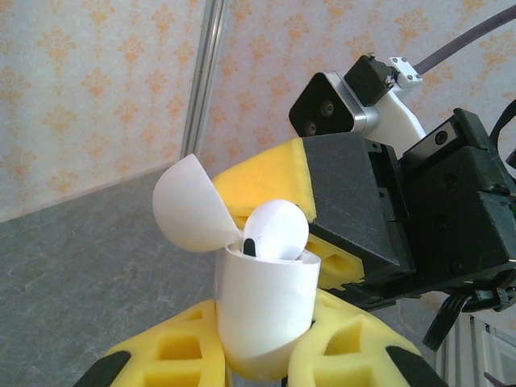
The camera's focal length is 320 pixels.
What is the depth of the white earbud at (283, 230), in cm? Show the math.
Real size: about 1.5 cm
Endpoints: (243, 230), (308, 230)
Apparent size = 308 - 243 = 65 px
Distance = focal length * real size / apparent size = 320 * 1.5 / 65 = 7.4 cm
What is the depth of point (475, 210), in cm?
10.5
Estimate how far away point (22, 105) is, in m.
0.491
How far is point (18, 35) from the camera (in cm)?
44.7
